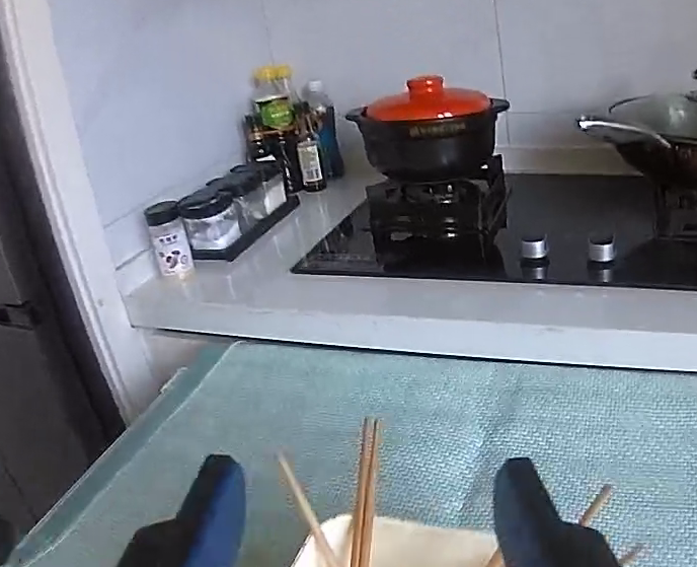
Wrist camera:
1. What depth would a depth sensor at the camera report for the surface at (298, 9)? No need to be exact. Don't use digits.
One thousand one hundred ninety-nine millimetres
2. Quick one: the surface at (264, 71) or the surface at (67, 103), which is farther out from the camera?
The surface at (264, 71)
3. The surface at (239, 355): less than 420 millimetres from camera?
No
